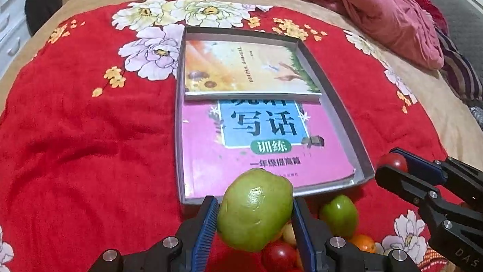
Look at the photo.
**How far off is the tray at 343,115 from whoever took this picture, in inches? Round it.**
roughly 11 in

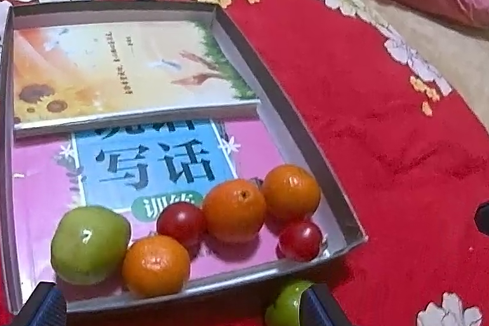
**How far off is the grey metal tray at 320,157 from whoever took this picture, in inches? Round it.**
roughly 11 in

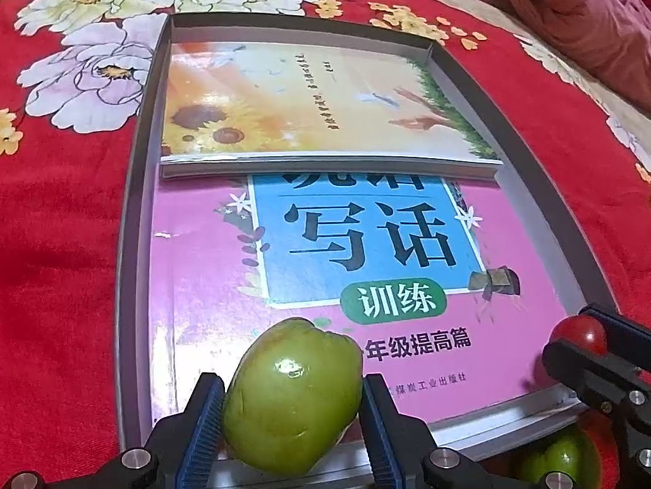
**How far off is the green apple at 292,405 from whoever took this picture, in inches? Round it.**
roughly 4 in

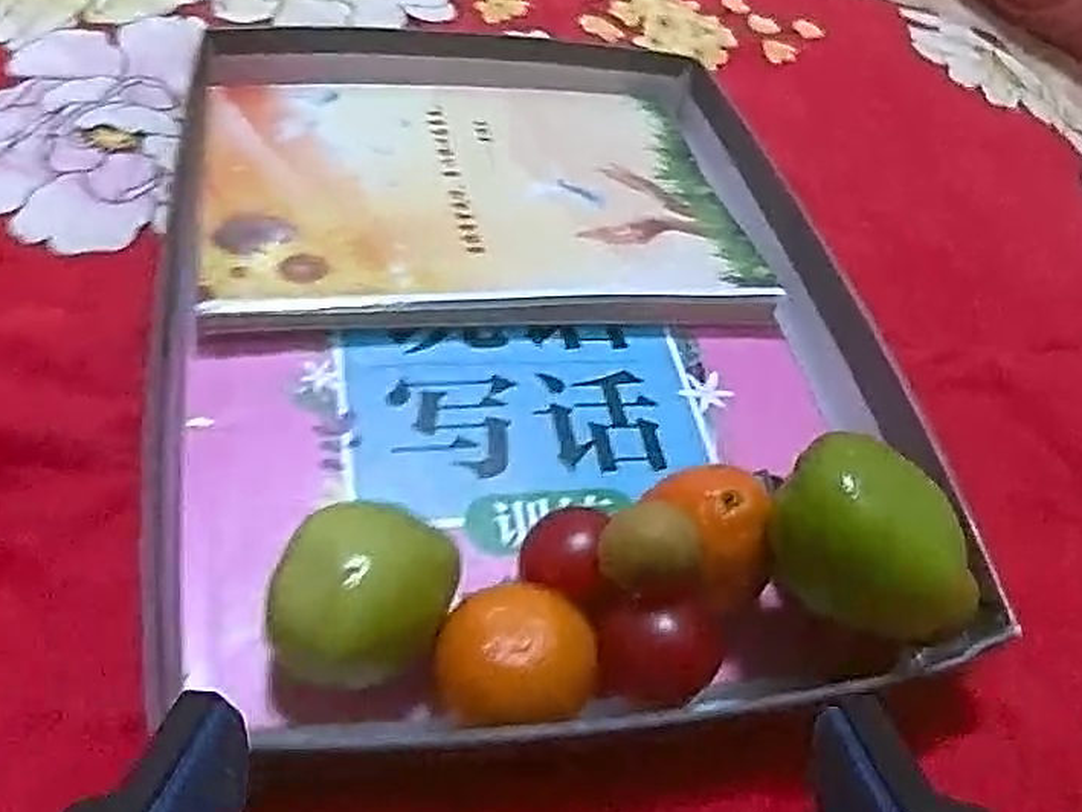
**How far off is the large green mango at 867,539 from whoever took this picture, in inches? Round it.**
roughly 8 in

